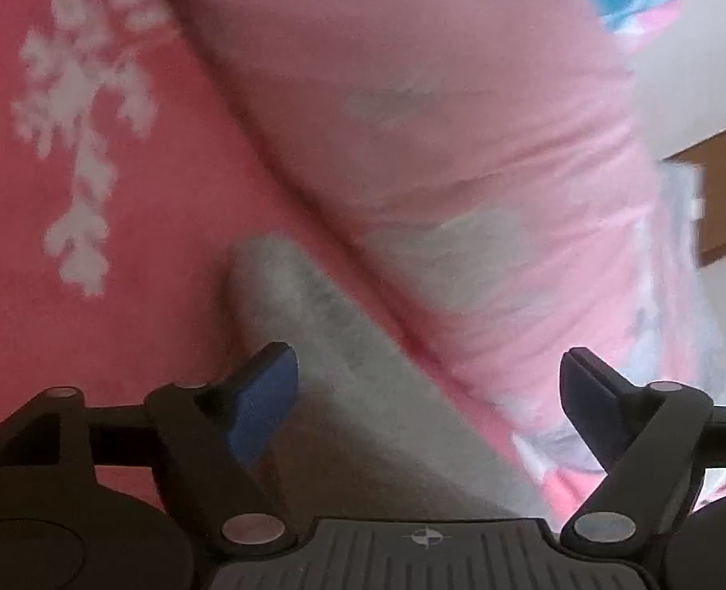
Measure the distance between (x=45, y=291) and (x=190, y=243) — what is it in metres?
0.082

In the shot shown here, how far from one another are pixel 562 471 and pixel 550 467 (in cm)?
2.4

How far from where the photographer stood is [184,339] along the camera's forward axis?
8.01 inches

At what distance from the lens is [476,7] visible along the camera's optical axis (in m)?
0.243

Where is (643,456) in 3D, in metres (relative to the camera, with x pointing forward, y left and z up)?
(0.076, -0.039, -0.024)

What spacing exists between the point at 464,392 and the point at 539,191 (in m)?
0.203

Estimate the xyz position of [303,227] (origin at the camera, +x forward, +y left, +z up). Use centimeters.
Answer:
(32.6, 3.3, 3.7)

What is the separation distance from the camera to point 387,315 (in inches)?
15.30

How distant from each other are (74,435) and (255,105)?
0.787 ft

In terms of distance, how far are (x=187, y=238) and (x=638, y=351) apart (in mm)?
442

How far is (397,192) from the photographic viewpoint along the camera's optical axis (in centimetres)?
30.7

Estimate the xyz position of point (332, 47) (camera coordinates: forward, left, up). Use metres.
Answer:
(0.253, 0.016, 0.112)

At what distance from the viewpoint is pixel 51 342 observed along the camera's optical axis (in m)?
0.150

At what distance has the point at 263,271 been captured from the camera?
22.8cm

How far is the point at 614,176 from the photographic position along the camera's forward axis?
1.236 feet

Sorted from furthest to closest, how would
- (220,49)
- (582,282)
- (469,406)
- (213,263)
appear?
(469,406)
(582,282)
(220,49)
(213,263)

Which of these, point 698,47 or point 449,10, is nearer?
point 449,10

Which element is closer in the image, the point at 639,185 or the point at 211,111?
the point at 211,111

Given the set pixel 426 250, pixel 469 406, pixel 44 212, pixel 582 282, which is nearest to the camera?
pixel 44 212

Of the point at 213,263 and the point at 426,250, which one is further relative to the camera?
the point at 426,250

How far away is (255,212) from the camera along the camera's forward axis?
11.27 inches

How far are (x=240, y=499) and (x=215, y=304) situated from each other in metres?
0.162

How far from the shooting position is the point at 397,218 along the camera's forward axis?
1.042ft
